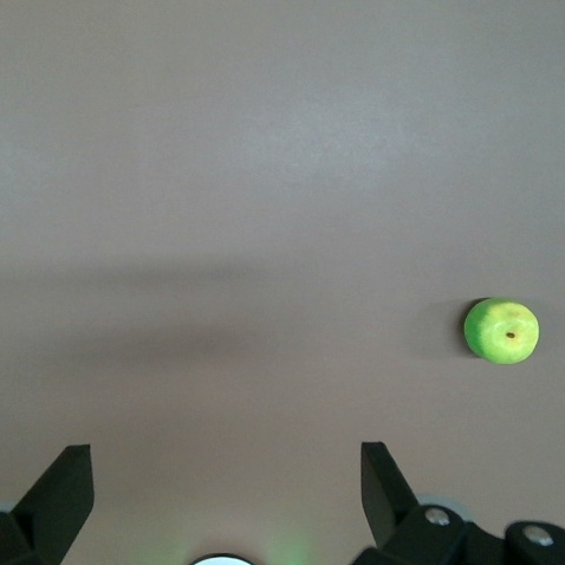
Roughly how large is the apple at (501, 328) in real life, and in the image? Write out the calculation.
Real span ≈ 7.9 cm
Edges: (501, 298), (501, 363)
Span in the image = 363 - 298 = 65 px
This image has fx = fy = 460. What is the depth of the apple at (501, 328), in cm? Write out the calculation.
Depth = focal length · real span / span in the image = 460 · 7.9 / 65 = 55.9 cm
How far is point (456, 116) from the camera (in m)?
0.56
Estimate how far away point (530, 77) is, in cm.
54.5
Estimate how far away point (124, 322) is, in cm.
61.2
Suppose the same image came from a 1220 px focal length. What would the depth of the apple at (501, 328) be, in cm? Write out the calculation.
Depth = focal length · real span / span in the image = 1220 · 7.9 / 65 = 148.3 cm
